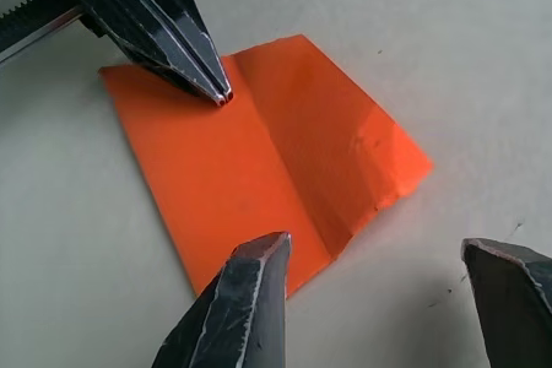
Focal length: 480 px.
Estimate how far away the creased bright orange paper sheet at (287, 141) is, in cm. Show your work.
True size: about 7.9 cm
Edge pixels: (154, 199), (376, 103)
Apparent size = sqrt((376 - 154)^2 + (199 - 103)^2) = 242 px
Depth = focal length * true size / apparent size = 480 * 7.9 / 242 = 15.7 cm
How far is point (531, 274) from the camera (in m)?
0.073
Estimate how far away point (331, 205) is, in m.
0.131
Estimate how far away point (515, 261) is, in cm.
7.8
